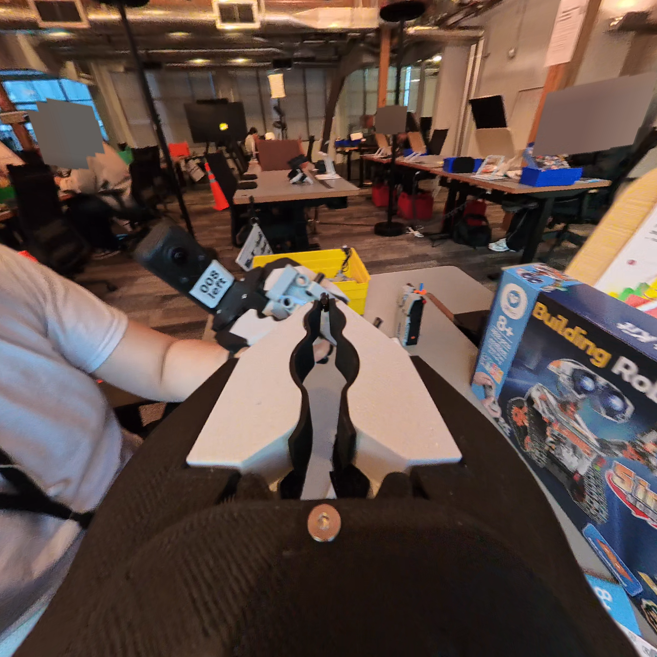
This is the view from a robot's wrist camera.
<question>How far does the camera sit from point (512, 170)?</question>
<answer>2.30 m</answer>
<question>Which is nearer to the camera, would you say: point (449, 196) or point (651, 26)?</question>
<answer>Point (449, 196)</answer>
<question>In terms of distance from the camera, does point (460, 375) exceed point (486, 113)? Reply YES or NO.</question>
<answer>NO</answer>
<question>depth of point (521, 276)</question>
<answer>0.35 m</answer>
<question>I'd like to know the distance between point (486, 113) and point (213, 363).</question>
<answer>2.61 m</answer>
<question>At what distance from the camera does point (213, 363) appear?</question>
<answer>0.43 m</answer>
